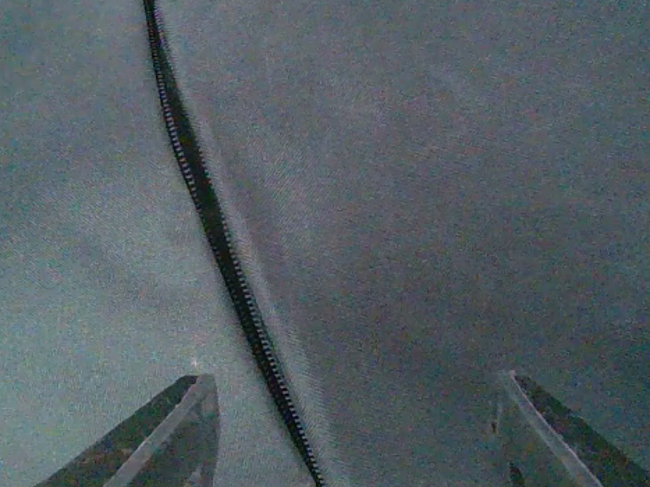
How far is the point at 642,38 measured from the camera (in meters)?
0.153

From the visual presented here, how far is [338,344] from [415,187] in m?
0.050

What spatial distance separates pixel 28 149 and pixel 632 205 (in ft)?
0.595

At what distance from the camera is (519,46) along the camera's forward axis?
0.157 m

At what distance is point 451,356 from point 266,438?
55 millimetres

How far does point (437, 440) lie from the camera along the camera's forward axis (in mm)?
147

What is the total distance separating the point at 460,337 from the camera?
0.149m

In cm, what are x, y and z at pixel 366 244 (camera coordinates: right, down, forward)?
(1.2, 0.0, 15.9)

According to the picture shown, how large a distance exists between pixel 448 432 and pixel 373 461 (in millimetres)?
22

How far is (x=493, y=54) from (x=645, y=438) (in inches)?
4.41

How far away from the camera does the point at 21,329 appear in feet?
0.551

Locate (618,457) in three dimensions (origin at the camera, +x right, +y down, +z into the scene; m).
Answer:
(0.035, 0.025, 0.064)

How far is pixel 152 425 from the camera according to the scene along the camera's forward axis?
73mm

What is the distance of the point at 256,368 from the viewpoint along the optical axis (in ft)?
0.513

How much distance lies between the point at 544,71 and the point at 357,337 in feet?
0.315

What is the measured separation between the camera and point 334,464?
150mm

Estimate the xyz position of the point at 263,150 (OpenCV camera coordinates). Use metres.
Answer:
(-0.018, -0.028, 0.163)

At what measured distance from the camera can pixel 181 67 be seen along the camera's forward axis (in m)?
0.166
